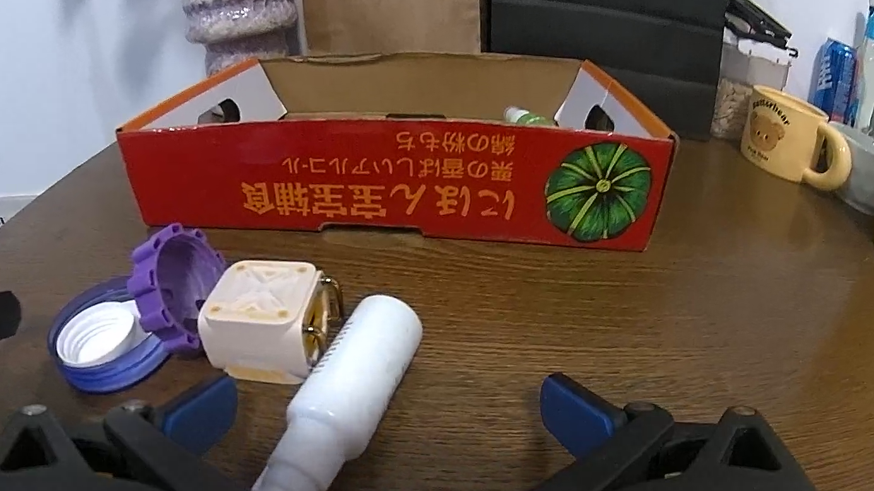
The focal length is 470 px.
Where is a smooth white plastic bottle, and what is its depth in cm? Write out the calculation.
Position in the image: (355, 375)
Edge pixels: (301, 384), (375, 431)
Size in the image = √((375 - 301)² + (431 - 384)²) = 88 px
Real size ≈ 2.8 cm
Distance = focal length · real size / size in the image = 470 · 2.8 / 88 = 15.0 cm
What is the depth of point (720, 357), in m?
0.176
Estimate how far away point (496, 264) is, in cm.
24.3
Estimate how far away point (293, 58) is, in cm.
43.2
